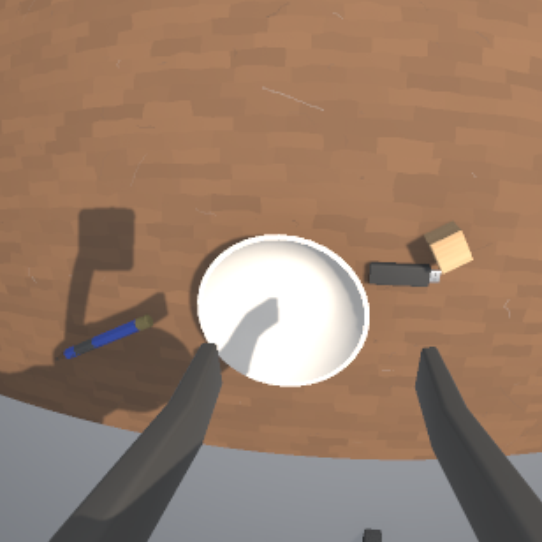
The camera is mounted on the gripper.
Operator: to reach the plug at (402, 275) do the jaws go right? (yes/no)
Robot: Yes.
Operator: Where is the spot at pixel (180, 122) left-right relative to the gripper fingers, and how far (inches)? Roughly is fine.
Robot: 3 in left.
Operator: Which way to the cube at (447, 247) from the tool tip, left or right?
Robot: Right.
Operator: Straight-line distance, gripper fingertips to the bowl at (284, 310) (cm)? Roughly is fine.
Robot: About 13 cm.
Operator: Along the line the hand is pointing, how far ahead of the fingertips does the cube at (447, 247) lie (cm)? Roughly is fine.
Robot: About 10 cm.
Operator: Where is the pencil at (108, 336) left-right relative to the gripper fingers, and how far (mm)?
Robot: 160 mm left.
